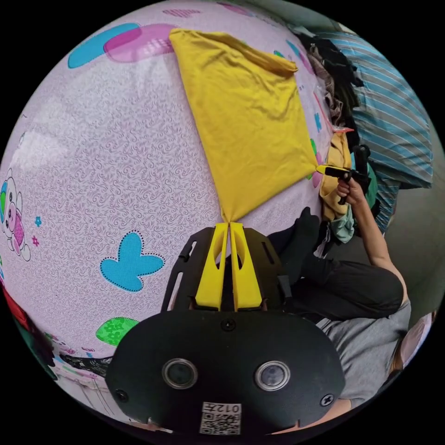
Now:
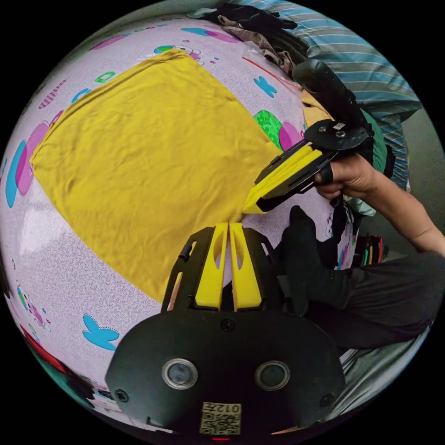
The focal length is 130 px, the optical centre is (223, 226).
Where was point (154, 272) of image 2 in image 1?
[244, 205]
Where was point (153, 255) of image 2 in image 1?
[250, 192]
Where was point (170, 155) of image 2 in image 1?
[277, 140]
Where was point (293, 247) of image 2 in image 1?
[304, 228]
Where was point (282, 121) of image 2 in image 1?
[317, 151]
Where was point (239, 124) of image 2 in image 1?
[303, 143]
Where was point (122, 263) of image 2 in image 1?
[228, 187]
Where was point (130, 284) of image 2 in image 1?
[216, 208]
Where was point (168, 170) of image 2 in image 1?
[274, 148]
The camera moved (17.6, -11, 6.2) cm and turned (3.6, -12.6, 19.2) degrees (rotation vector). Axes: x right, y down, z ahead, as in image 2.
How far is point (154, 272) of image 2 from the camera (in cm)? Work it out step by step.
Match in image 1: (244, 205)
Lens distortion: too large to triangulate
Estimated depth ≈ 16.6 cm
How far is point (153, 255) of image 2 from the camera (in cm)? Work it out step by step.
Match in image 1: (250, 192)
Lens distortion: too large to triangulate
Estimated depth ≈ 16.3 cm
